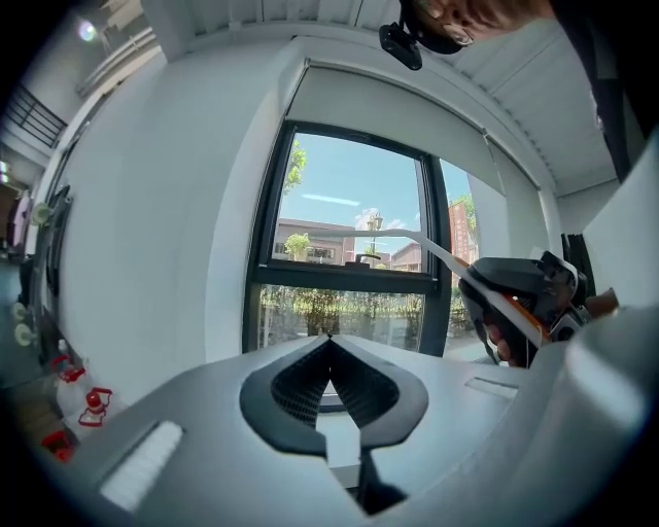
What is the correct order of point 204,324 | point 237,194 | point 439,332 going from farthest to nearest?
point 439,332 > point 237,194 > point 204,324

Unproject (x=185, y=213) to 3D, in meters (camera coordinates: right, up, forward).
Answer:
(-0.347, 0.114, 0.292)

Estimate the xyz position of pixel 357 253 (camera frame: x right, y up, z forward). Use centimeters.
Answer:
(12.9, 3.0, 67.7)

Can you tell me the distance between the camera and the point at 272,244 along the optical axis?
59.7 cm

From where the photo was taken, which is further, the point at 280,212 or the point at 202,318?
the point at 280,212

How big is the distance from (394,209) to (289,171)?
1.780 feet

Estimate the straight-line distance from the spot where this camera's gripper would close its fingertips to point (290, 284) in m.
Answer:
0.503

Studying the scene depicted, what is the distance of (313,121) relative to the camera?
59.7cm

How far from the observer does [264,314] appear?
2.035ft

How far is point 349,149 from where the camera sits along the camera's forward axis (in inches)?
28.13

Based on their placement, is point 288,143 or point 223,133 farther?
point 288,143

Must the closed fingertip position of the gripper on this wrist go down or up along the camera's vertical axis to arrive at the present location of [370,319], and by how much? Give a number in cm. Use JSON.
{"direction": "down", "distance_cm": 22.0}

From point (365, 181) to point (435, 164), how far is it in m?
0.466

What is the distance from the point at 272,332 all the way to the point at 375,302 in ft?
1.573

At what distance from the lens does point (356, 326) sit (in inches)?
26.32

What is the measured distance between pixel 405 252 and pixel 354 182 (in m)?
0.420

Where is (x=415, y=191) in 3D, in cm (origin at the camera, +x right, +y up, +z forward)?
(48.6, 38.4, 76.6)

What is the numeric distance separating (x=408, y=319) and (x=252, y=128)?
100.5 cm

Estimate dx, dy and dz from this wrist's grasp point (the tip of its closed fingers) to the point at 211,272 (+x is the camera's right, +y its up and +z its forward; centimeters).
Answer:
(-27.6, 2.6, 19.9)

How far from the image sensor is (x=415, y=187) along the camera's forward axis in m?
0.769

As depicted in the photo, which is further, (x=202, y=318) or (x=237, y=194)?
(x=237, y=194)

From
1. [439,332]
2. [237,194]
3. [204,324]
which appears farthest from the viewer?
[439,332]

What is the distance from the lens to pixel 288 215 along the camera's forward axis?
2.117 ft

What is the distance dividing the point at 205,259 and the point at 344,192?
0.617 meters

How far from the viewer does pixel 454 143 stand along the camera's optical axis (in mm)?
726

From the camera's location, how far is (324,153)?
693 mm

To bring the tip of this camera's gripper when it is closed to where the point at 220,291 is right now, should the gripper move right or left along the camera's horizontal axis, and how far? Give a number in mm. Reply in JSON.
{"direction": "left", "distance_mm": 288}
